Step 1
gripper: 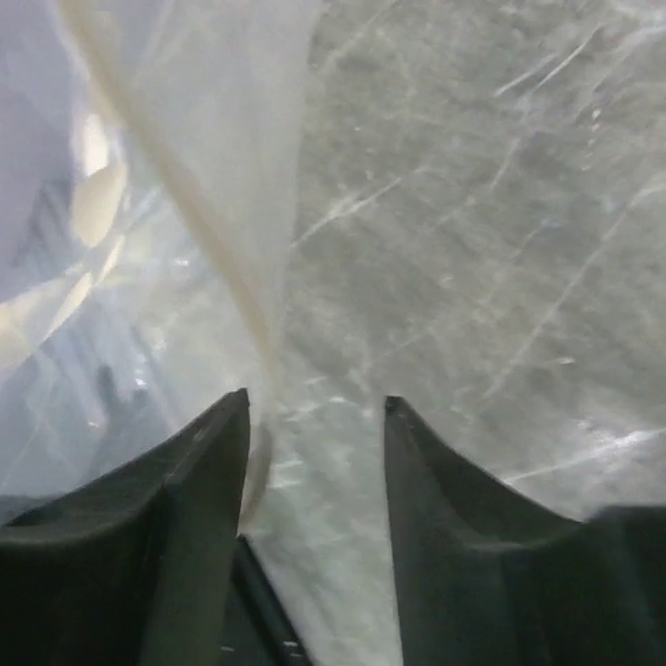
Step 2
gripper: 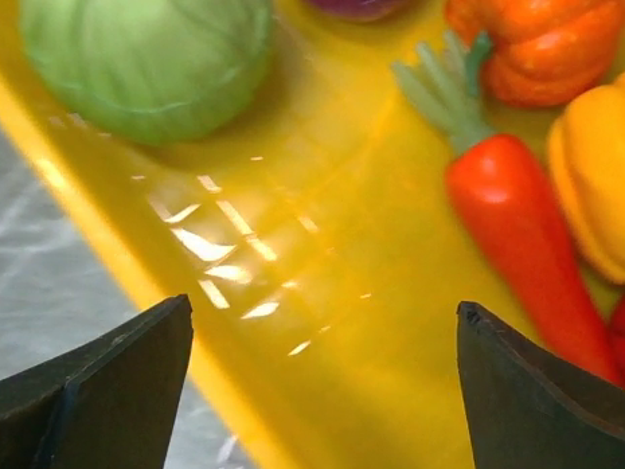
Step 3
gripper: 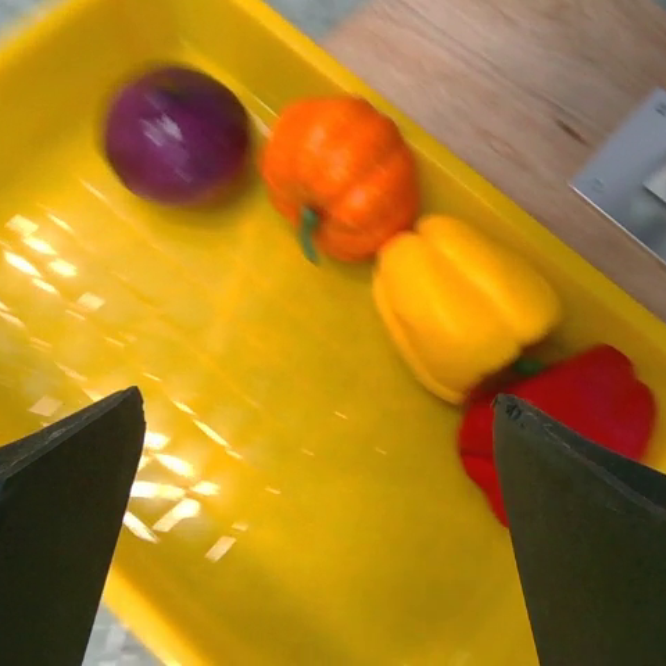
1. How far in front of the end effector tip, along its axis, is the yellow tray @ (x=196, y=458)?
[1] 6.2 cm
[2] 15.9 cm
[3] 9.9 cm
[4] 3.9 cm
[1] 6.2 cm
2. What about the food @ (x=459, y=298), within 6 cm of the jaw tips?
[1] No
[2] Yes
[1] No
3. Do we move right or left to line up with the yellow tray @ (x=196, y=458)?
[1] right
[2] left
[2] left
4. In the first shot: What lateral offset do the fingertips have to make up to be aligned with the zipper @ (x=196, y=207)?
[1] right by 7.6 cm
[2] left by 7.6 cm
[2] left by 7.6 cm
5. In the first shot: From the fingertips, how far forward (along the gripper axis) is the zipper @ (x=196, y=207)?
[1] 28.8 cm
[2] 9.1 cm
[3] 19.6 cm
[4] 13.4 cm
[3] 19.6 cm
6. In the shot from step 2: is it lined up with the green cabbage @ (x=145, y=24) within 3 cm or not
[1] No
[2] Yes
[1] No
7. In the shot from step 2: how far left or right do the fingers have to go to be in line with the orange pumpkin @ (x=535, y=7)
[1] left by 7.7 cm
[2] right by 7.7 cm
[2] right by 7.7 cm
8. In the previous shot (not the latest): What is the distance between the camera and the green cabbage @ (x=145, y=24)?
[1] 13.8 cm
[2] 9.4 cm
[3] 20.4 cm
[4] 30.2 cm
[3] 20.4 cm
